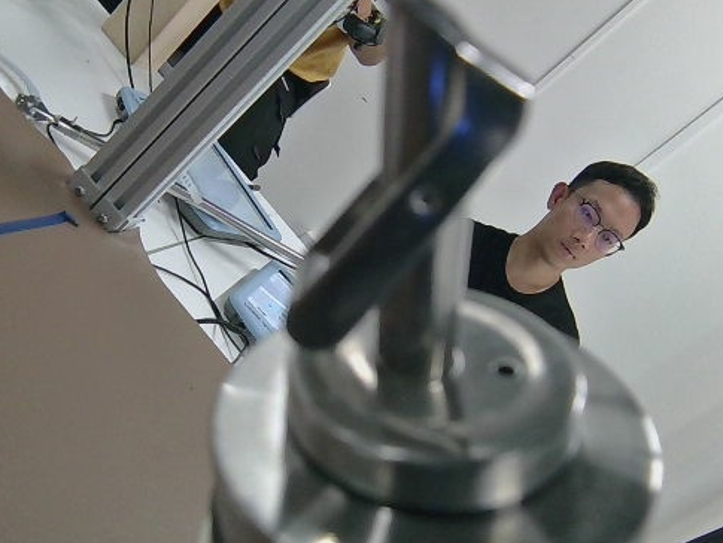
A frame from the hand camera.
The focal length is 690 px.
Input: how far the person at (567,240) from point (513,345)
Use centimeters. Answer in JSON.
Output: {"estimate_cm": 140.3}
